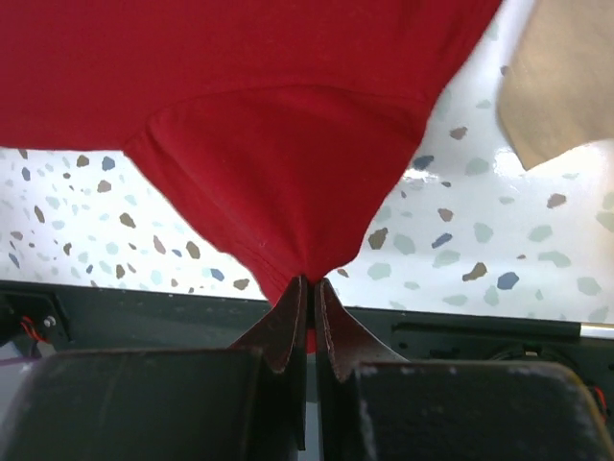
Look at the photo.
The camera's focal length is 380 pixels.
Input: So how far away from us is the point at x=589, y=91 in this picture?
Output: 8.1 inches
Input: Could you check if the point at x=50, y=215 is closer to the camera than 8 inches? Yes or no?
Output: no
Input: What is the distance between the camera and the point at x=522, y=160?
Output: 9.1 inches
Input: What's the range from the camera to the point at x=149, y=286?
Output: 15.8 inches
